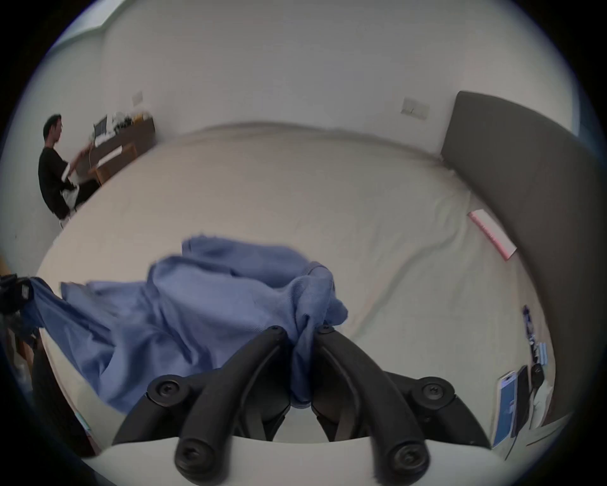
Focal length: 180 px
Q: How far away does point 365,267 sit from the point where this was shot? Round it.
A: 28 centimeters
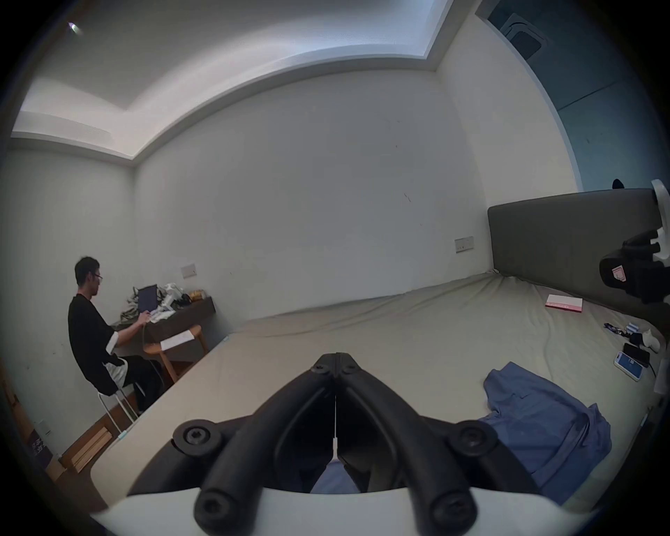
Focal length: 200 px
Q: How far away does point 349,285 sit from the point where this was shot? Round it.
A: 135 centimeters
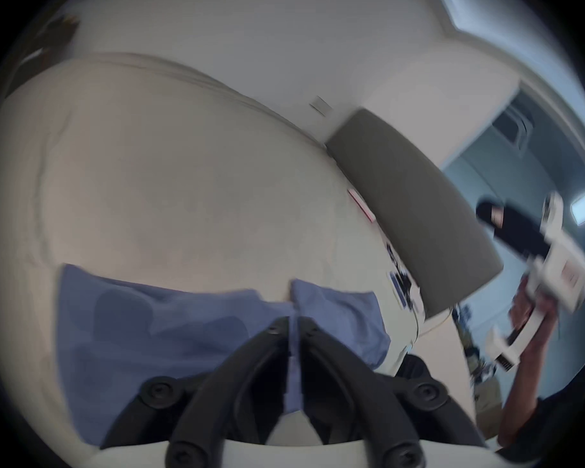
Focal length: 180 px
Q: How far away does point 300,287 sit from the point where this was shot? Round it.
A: 28 centimeters
